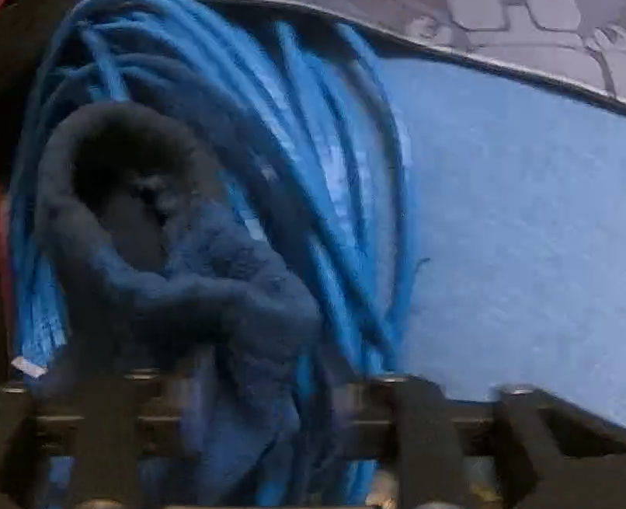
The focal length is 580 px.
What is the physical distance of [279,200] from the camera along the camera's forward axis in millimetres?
186

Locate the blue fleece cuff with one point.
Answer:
[164,230]

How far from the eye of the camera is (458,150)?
19.5 centimetres

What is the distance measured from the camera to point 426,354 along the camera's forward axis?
0.181 m

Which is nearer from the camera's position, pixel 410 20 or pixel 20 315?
pixel 410 20

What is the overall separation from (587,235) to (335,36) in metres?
0.120

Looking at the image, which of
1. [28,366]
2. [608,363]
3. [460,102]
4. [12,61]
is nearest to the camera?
[608,363]

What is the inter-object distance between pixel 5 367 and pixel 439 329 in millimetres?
267

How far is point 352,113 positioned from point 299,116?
1.9cm

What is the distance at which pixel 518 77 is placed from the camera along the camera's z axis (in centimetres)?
19.7

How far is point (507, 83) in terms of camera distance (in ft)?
0.649

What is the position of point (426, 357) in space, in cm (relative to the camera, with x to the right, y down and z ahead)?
(3.7, 3.3, 18.1)

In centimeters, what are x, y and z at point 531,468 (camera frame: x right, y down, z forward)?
(2.9, 2.8, 6.8)

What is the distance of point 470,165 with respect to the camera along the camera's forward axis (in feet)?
0.633

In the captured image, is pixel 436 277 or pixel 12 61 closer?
pixel 436 277

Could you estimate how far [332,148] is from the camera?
194 mm

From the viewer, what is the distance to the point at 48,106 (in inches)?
9.78

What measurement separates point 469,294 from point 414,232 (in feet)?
0.089
